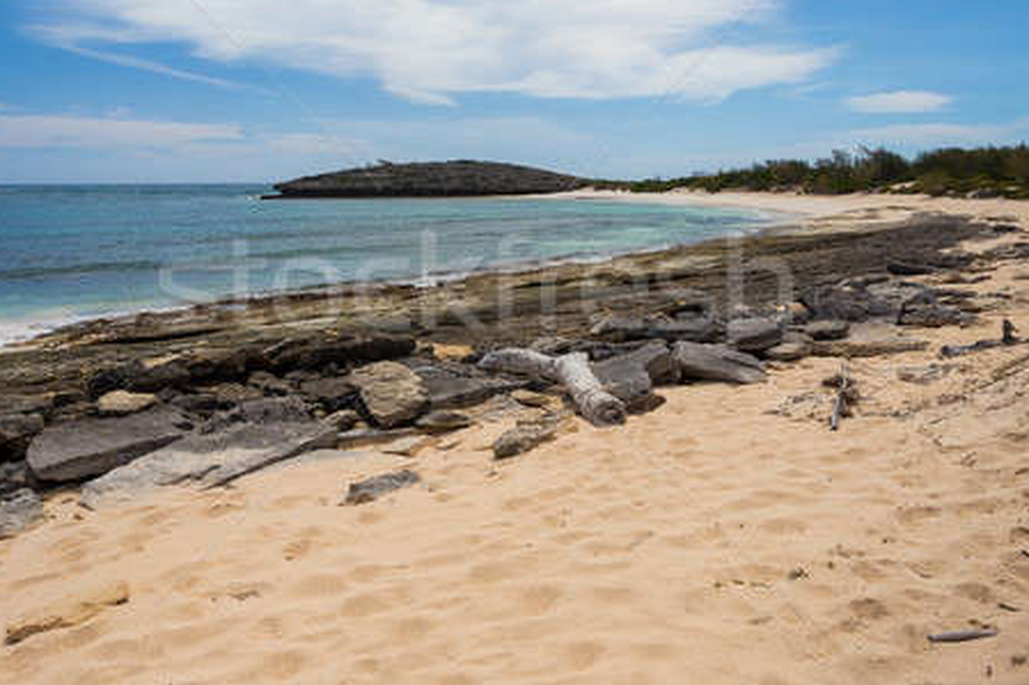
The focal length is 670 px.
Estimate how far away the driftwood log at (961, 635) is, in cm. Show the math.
Edges: (926, 639), (996, 633)
Real span ~ 29.4 cm
Apparent span = sqrt((996 - 926)**2 + (639 - 633)**2) = 70 px
Depth = focal length * real span / apparent span = 670 * 29.4 / 70 = 281.4 cm
